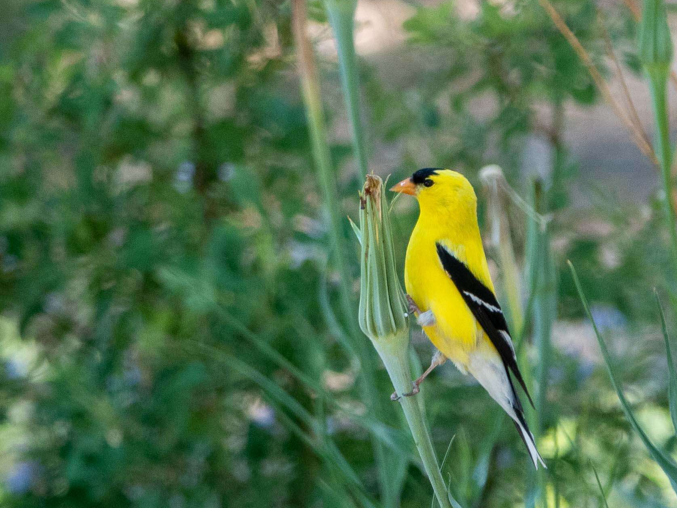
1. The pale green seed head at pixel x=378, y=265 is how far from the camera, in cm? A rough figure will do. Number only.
38
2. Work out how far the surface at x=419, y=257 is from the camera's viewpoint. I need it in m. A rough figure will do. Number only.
0.47
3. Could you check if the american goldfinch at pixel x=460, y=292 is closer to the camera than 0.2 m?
no
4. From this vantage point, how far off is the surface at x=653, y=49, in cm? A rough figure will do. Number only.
43
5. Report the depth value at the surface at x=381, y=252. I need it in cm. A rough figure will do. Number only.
38
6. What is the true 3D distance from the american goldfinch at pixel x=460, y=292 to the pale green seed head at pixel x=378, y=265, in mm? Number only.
109
